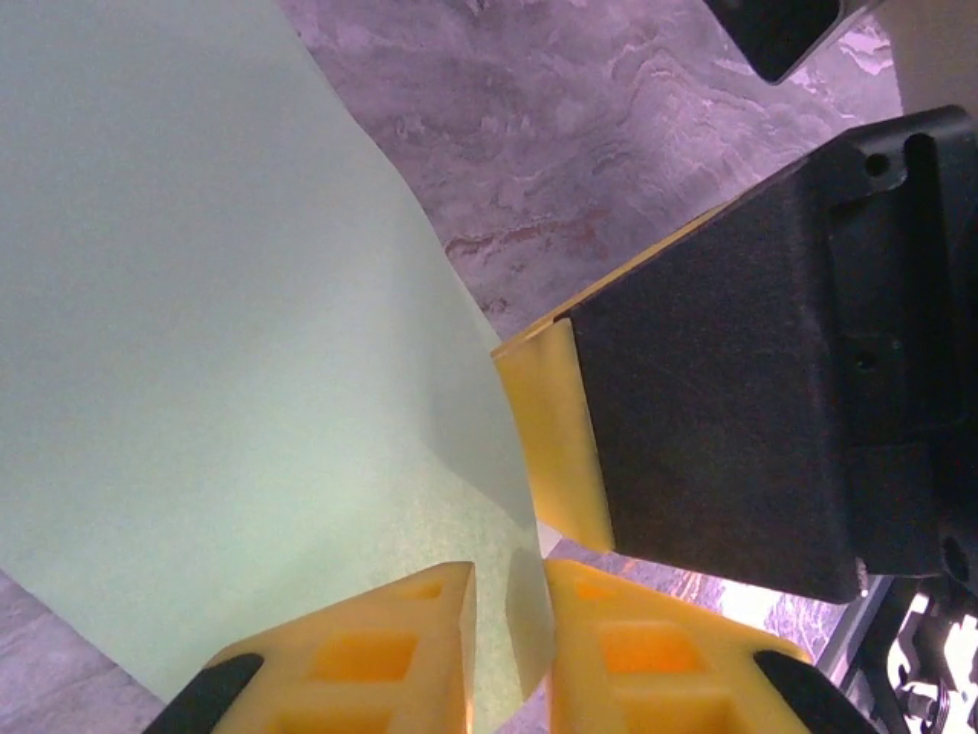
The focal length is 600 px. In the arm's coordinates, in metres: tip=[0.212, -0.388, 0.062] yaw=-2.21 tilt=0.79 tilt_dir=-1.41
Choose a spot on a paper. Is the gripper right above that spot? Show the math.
Paper: at (255, 424)
Going straight down, the gripper lands at: (388, 545)
Gap right in the picture ≈ -0.028 m
Gap up in the picture ≈ 0.026 m
Picture right, in the arm's axes = (cos(yaw), sin(yaw)) = (cos(-2.21), sin(-2.21)) = (-0.597, -0.803)
Picture up, in the arm's axes = (-sin(yaw), cos(yaw)) = (0.803, -0.597)
Move = gap right × picture right + gap up × picture up = -0.028 × (-0.597, -0.803) + 0.026 × (0.803, -0.597) = (0.038, 0.007) m
Target = tip + move = (0.212, -0.388) + (0.038, 0.007) = (0.250, -0.381) m
Distance to move = √(0.038² + 0.007²) = 0.039 m
Lined up (within 0.02 m)? 0.039 ≥ 0.02, so no
